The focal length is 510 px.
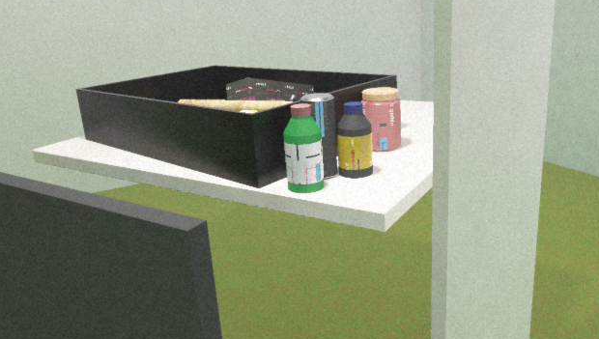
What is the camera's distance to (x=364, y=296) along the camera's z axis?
75.89 inches

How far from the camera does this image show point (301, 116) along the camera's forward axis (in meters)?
0.76

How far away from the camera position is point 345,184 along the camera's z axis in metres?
0.80

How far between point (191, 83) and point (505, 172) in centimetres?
85.2

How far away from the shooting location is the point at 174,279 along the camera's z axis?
0.40m

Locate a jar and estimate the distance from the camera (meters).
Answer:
[384, 117], 0.928 meters

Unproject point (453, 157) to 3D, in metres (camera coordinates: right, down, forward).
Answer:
(0.187, -0.014, 0.623)

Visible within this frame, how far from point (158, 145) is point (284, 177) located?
0.938 feet

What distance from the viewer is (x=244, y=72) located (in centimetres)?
135.4

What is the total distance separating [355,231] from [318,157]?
173.5 centimetres

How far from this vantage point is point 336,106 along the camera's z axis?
3.025ft

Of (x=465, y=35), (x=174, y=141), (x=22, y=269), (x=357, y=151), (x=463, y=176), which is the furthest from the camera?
(x=174, y=141)

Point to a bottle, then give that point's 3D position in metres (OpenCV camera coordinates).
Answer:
(355, 143), at (0.088, -0.041, 0.810)

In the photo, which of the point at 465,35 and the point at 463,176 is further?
the point at 463,176

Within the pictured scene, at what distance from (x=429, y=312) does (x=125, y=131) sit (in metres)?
1.25

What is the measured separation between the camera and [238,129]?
0.81 metres

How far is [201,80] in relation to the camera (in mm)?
1412

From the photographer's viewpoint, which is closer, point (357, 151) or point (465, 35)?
point (465, 35)

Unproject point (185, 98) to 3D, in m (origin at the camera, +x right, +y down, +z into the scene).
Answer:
(-0.309, -0.193, 1.383)
